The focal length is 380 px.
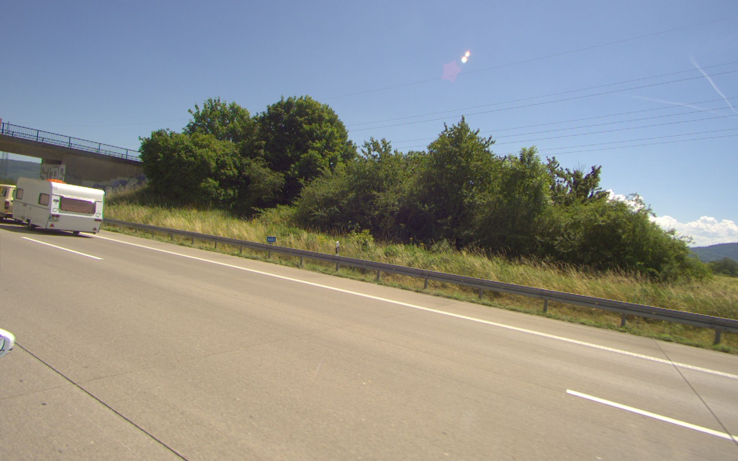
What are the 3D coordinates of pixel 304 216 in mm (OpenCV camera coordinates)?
(-4986, -1775, 28504)

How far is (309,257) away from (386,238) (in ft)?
28.8

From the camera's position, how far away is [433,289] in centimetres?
1566

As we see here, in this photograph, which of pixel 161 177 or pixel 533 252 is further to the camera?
pixel 161 177

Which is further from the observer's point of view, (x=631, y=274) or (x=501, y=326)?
(x=631, y=274)

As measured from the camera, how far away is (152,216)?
2843 centimetres

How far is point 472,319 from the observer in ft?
30.0

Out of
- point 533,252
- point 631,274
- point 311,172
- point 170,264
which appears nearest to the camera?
point 170,264

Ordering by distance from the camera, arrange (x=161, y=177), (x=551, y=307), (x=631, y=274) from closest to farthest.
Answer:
(x=551, y=307) < (x=631, y=274) < (x=161, y=177)

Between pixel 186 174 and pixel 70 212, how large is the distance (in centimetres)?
2209

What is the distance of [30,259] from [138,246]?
308 inches

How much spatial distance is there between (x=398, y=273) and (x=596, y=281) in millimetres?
8393

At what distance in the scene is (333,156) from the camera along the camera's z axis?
138 feet

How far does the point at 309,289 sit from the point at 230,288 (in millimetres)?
2305

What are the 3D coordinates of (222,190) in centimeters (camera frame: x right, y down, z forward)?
(-1479, -480, 3779)

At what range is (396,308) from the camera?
9.21 m

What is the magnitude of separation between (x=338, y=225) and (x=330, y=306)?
52.8 feet

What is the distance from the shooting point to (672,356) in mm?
7807

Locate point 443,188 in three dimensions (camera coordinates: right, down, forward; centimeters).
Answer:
(429, -299, 2223)

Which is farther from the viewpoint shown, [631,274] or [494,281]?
[631,274]

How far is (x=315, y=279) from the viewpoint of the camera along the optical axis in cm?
1314

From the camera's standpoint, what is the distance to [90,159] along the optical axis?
38323 millimetres

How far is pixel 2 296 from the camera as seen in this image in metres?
5.61
